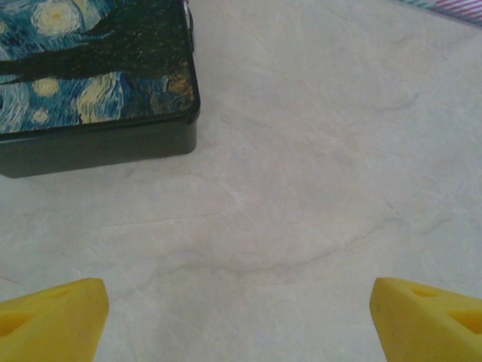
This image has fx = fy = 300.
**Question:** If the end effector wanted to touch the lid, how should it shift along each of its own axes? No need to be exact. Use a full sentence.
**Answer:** Relative to the jaws and in their own frame, the lid is 0.10 m to the left, 0.06 m up and 0.15 m forward.

